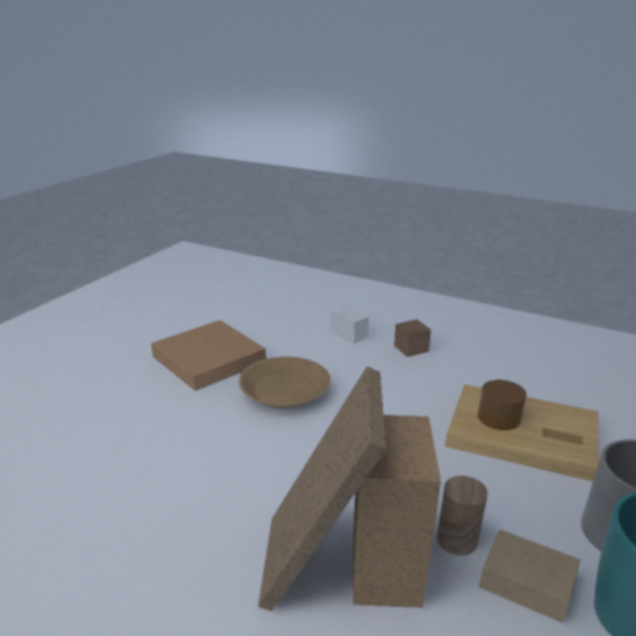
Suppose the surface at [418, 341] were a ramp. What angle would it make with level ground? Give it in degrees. 90
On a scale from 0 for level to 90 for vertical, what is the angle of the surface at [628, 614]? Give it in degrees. 84
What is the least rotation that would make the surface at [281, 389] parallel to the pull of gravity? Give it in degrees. 90
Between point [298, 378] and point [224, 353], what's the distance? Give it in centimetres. 12
